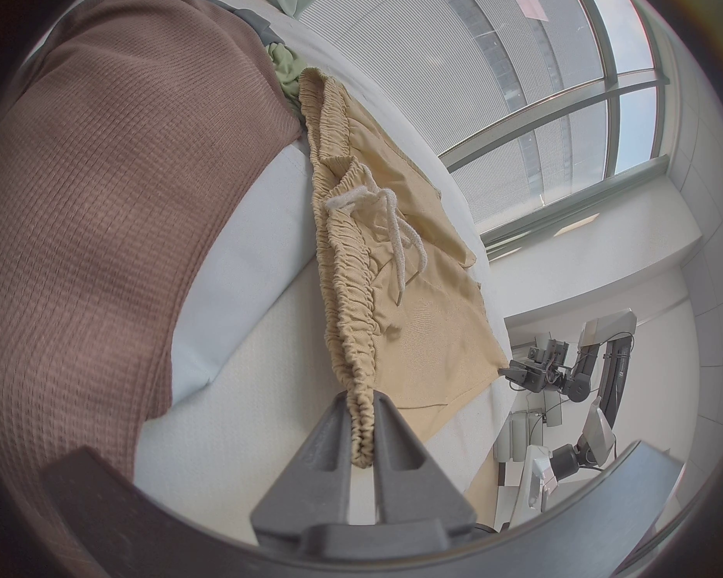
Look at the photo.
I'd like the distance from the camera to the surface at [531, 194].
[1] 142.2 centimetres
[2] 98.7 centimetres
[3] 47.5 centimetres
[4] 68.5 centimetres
[1]
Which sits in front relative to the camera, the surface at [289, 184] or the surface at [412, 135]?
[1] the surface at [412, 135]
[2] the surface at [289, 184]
[2]
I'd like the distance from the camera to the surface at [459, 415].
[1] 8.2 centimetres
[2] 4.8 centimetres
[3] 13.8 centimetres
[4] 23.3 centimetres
[4]
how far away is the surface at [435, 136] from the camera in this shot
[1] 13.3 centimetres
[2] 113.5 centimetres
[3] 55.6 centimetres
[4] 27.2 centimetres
[2]
